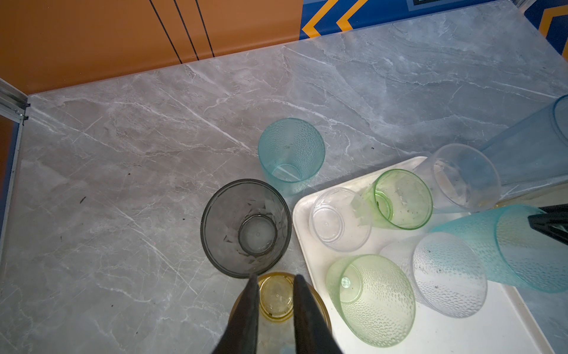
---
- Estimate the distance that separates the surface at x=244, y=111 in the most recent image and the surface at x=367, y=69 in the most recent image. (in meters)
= 0.271
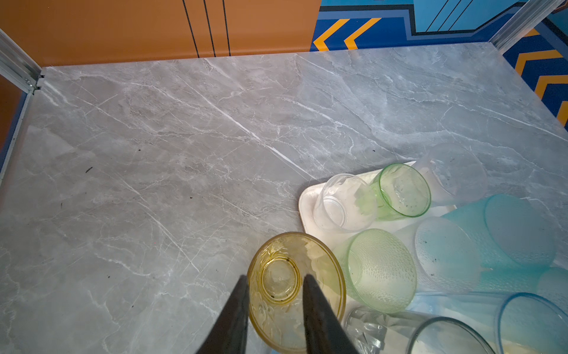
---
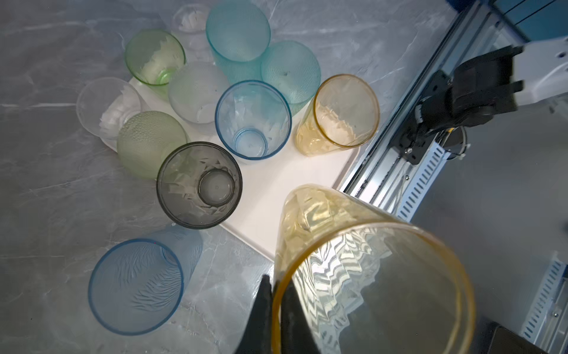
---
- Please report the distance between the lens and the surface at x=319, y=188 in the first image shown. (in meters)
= 0.340
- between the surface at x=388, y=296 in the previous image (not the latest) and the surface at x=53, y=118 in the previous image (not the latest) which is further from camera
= surface at x=53, y=118 in the previous image (not the latest)
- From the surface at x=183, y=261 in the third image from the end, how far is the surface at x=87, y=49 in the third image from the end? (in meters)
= 0.411
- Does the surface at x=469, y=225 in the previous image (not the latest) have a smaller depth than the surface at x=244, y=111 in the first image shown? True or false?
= true
